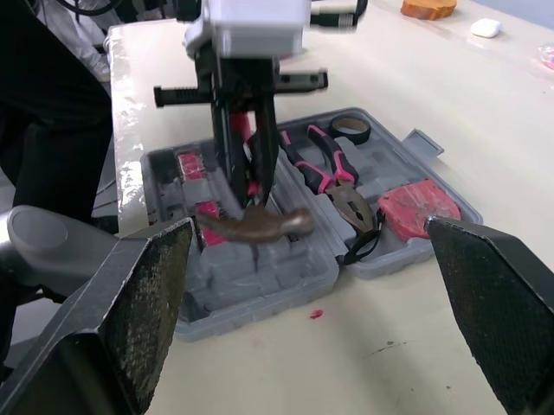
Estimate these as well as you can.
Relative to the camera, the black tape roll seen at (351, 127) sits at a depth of 357 mm.
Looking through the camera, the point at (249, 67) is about 198 mm away.
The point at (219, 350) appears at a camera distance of 213 mm.
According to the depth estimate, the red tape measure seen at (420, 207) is 269 mm from the camera.
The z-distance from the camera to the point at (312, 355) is 210 mm.
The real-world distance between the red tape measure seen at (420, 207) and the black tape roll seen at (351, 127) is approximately 127 mm.
